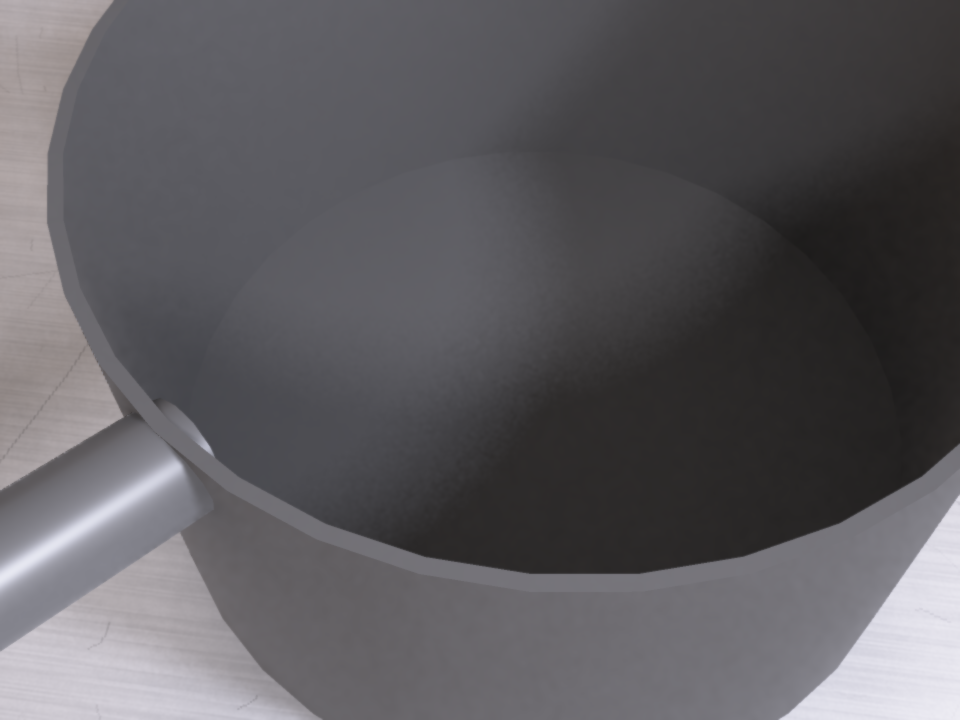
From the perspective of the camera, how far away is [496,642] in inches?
8.98

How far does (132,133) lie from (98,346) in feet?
0.27

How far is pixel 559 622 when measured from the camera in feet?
0.71

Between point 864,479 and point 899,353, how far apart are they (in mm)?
35

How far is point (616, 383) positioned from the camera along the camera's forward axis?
0.36m

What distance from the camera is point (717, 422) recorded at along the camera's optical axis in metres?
0.35

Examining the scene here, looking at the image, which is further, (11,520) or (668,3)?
(668,3)

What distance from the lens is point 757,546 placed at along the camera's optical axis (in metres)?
0.33

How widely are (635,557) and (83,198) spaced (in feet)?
0.51

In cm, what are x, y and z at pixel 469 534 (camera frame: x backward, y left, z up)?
(-33.5, 0.3, -4.4)

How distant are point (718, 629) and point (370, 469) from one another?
0.14m

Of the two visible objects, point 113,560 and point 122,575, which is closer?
point 113,560

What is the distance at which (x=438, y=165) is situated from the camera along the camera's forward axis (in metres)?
0.40

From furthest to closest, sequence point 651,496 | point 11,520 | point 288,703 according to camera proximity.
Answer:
point 651,496 > point 288,703 > point 11,520

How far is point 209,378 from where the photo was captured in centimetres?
36.1

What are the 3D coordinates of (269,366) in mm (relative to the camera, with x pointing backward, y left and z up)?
(-364, 57, -2)

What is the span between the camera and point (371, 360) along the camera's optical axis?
365 millimetres

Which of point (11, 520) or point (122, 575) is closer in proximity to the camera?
point (11, 520)

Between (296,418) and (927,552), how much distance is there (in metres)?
0.17

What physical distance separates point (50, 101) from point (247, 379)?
0.13m

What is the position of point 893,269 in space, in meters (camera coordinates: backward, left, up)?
(-0.347, -0.107, 0.023)

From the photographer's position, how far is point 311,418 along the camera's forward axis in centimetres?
35.4

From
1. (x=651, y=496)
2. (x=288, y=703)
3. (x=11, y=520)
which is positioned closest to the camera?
(x=11, y=520)
